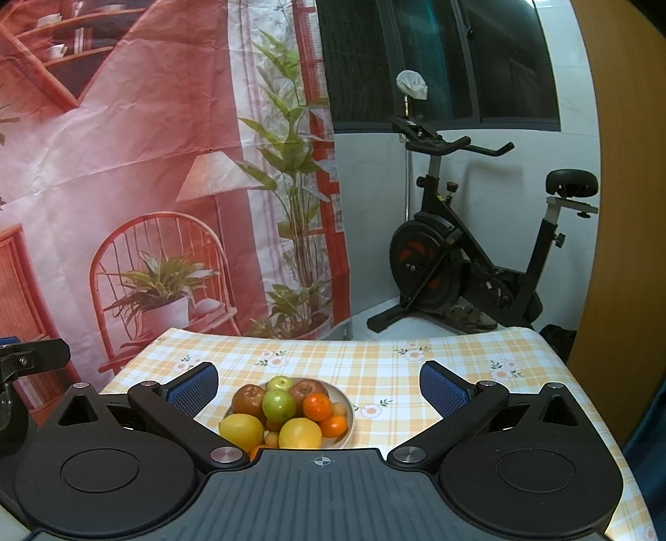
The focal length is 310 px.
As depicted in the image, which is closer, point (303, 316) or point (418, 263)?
point (303, 316)

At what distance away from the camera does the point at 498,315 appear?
1172mm

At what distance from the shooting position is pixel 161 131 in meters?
0.66

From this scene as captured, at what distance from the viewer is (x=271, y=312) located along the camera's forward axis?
1053mm

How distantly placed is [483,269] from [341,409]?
866 mm

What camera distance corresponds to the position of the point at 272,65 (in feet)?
2.66

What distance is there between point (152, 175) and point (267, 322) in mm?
605

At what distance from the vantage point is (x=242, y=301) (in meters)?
0.97

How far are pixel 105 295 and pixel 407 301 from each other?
1405 mm

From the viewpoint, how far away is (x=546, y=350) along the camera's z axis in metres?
0.50

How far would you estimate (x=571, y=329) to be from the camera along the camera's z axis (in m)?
1.08

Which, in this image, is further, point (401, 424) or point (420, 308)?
point (420, 308)

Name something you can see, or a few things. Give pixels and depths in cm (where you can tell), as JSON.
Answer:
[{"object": "yellow checked tablecloth", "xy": [413, 375]}, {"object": "exercise bike", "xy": [479, 258]}, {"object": "white plate", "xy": [349, 410], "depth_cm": 42.4}]

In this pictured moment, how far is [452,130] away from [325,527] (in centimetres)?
173.3

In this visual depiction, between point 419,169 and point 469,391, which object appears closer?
point 469,391

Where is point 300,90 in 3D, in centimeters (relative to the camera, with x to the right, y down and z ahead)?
(-6.2, -68.9, 90.6)

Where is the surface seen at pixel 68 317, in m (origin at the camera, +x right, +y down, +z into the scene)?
(-0.637, 0.066, 0.597)

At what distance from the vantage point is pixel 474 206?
139.3 cm
